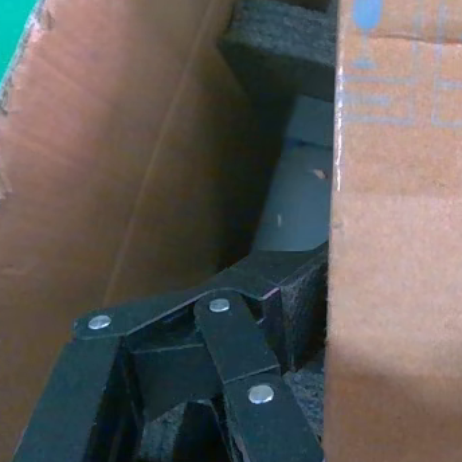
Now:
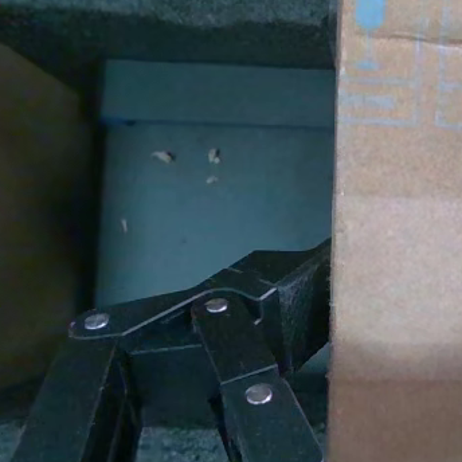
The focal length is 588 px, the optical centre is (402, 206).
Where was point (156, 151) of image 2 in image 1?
[315, 168]
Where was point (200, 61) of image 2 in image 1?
hidden
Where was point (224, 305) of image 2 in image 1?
on the gripper
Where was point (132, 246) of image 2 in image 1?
[281, 237]
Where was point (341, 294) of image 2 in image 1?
moved
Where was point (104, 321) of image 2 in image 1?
on the gripper
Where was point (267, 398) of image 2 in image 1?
on the gripper
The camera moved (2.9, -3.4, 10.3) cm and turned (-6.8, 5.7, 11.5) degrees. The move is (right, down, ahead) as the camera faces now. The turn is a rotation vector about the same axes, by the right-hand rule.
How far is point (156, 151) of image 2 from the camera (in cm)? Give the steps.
Same point in image 1: (315, 168)
Lens distortion: small
Corrected for the turn = (315, 168) rotated by (6.8, -5.7, -11.5) degrees = (240, 121)
Disparity in x = 240 - 156 = 84 px
Pixels from centre = 240 - 402 = -162 px
Depth = (focal length × move right - pixels from centre × move ahead) / disparity = (588 × 2.9 - (-162) × 10.3) / 84 = (1705.2 - (-1668.6)) / 84 = 3373.8 / 84 = 40.2 cm
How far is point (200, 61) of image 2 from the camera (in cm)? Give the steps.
Same point in image 1: hidden, so can't triangulate
Depth by eye ≈ 38.2 cm
